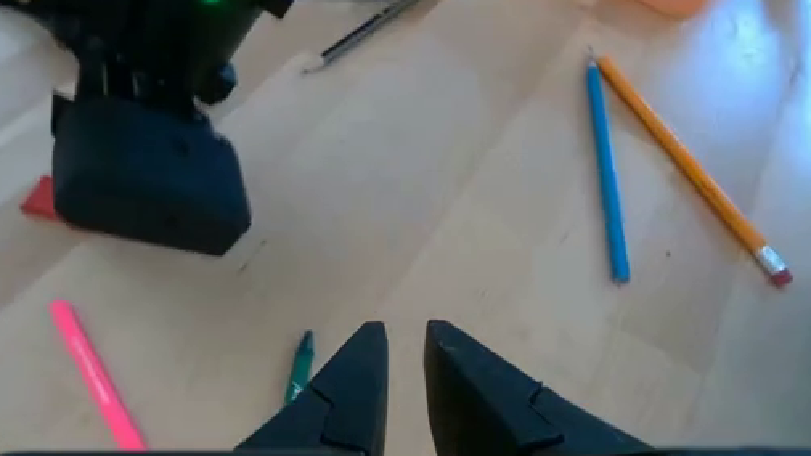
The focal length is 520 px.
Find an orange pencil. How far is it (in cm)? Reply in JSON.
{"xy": [753, 241], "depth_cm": 27.6}
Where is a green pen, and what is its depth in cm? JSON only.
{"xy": [304, 354], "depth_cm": 23.0}
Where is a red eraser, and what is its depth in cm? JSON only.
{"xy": [782, 278], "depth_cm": 26.7}
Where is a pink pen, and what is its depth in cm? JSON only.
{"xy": [65, 317], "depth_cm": 23.1}
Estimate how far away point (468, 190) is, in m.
0.29
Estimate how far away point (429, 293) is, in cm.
25.2
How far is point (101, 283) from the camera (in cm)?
24.2
